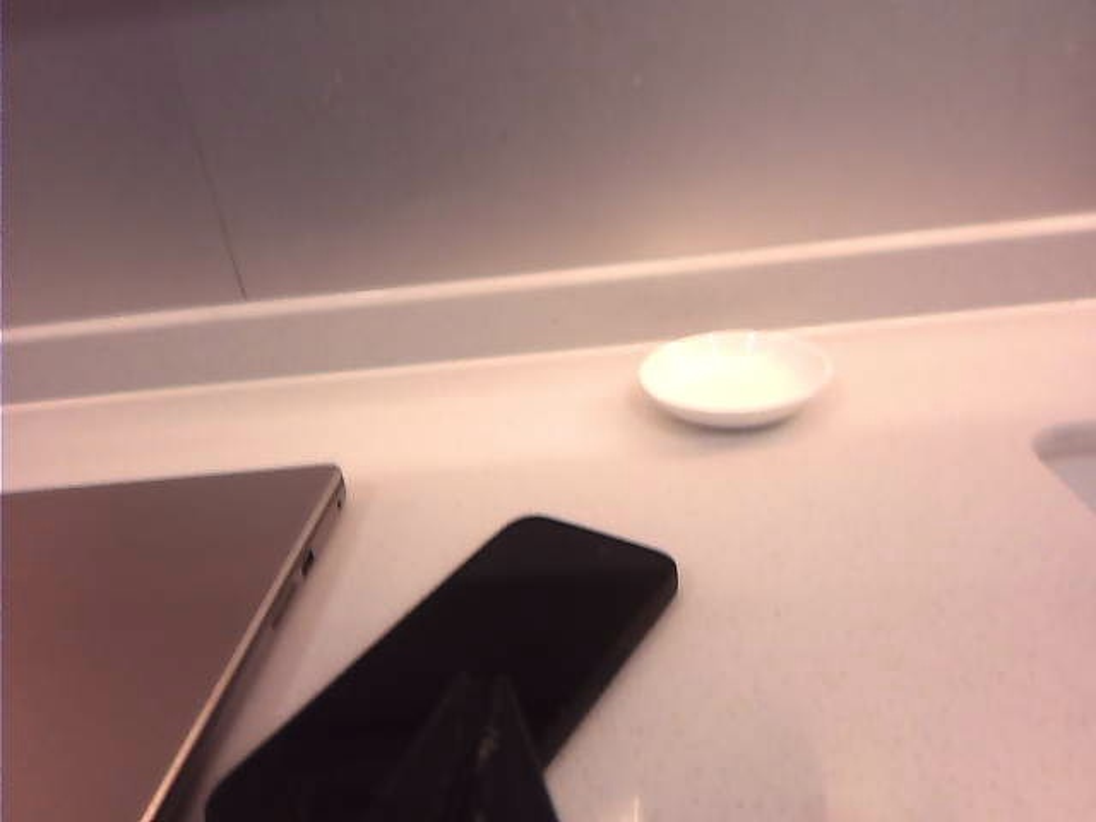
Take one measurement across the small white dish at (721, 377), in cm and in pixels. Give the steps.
True size ≈ 9.9 cm
Edge pixels: (641, 379), (829, 379)
Apparent size = 829 − 641 = 188 px
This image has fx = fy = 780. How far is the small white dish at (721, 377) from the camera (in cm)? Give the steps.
Distance from the camera = focal length × true size / apparent size = 780 × 9.9 / 188 = 41.1 cm
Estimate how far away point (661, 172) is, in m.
0.487
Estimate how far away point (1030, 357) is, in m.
0.444
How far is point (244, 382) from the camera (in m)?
0.545
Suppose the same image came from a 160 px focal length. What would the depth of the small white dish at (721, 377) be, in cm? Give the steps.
Distance from the camera = focal length × true size / apparent size = 160 × 9.9 / 188 = 8.4 cm
